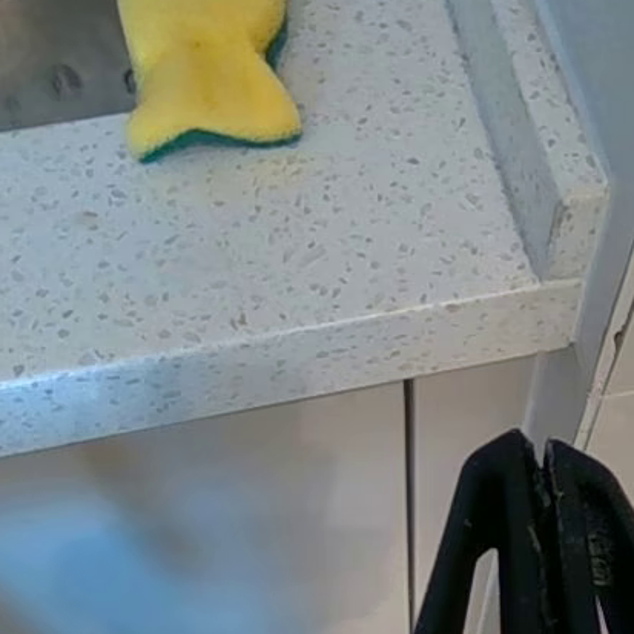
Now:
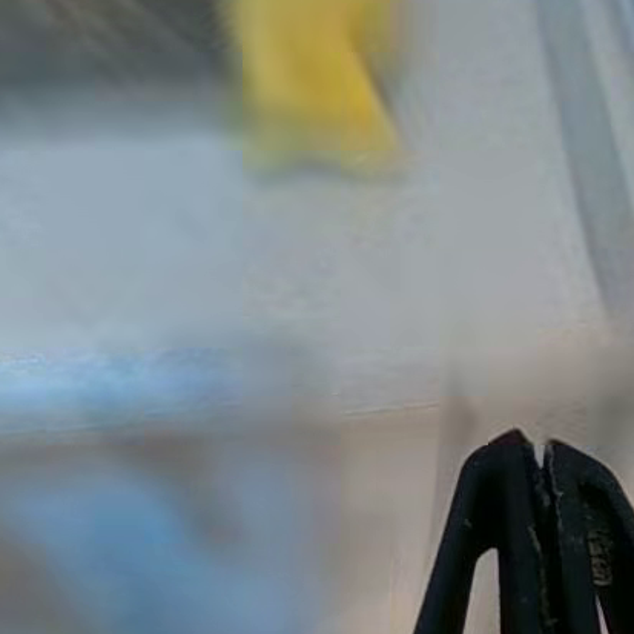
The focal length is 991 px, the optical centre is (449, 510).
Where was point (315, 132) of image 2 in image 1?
[209, 110]
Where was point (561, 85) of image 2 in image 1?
[465, 34]
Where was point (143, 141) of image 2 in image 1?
[30, 140]
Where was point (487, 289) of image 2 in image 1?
[406, 254]
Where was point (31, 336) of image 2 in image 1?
out of view
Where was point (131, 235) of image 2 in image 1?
[24, 239]
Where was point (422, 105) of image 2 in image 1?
[322, 71]
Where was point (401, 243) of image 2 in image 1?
[311, 216]
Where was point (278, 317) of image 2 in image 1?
[187, 307]
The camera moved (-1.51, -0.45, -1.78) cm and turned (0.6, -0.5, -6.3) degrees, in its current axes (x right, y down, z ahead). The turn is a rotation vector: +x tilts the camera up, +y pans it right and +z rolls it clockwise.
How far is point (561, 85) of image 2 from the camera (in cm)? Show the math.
Match in image 1: (465, 34)
Lens distortion: small
Without the rotation = (465, 34) rotated by (-0.6, 0.5, 6.3) degrees = (525, 52)
Shift in x = 525 - 561 = -36 px
Pixels from centre = 525 - 449 = 76 px
Depth = (focal length * move right - pixels from centre * move ahead) / shift = (991 * (-1.51) - 76 * (-1.78)) / (-36) = (-1496.41 - (-135.28)) / (-36) = -1361.13 / (-36) = 37.8 cm
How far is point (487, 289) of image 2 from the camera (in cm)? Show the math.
Match in image 1: (406, 254)
Lens distortion: small
Without the rotation = (406, 254) rotated by (-0.6, 0.5, 6.3) degrees = (442, 262)
Shift in x = 442 - 487 = -45 px
Pixels from centre = 442 - 449 = -7 px
Depth = (focal length * move right - pixels from centre * move ahead) / shift = (991 * (-1.51) - (-7) * (-1.78)) / (-45) = (-1496.41 - 12.46) / (-45) = -1508.87 / (-45) = 33.5 cm
